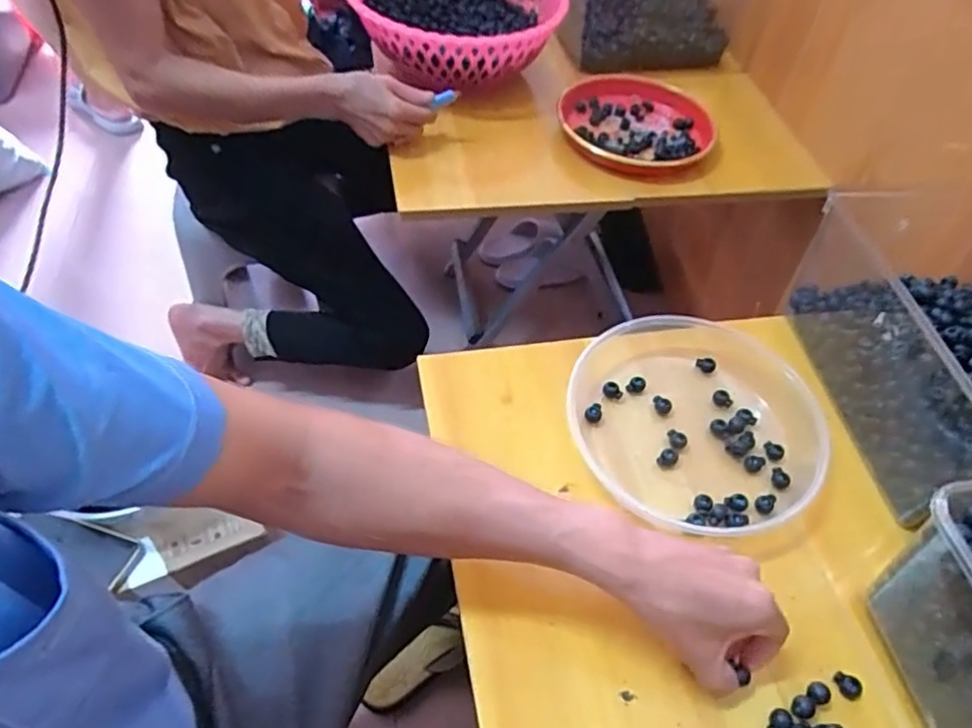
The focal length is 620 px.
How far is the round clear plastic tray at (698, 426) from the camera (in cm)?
57.8
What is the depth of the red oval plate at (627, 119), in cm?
87.6
